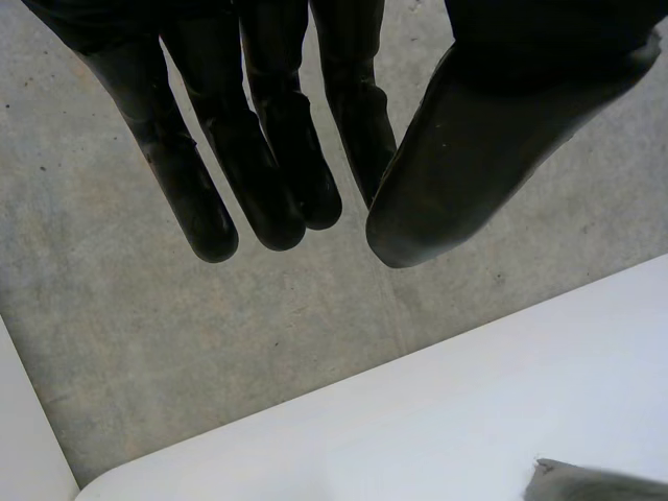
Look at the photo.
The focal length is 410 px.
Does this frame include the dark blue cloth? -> No
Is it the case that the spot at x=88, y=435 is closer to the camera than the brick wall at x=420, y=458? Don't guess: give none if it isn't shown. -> none
Point to the table, then give the depth in cm. Don't guess: give none if it isn't shown. -> x=438, y=416, 53 centimeters
